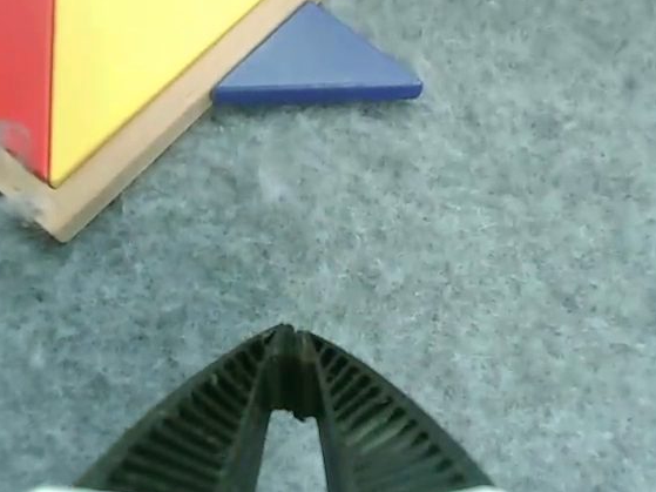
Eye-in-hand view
range to the dark blue triangle near (x=316, y=65) ... 6.6 in
closest to lens, pixel (x=648, y=17) or pixel (x=278, y=379) ... Pixel (x=278, y=379)
d(pixel (x=454, y=11), the dark blue triangle near (x=316, y=65)) ... 2.4 in
measured depth of pixel (x=380, y=361) ... 6.0 in
farther from lens, pixel (x=217, y=89) or pixel (x=454, y=11) ... Pixel (x=454, y=11)
greater camera distance (pixel (x=155, y=465), pixel (x=404, y=74)) ... Pixel (x=404, y=74)
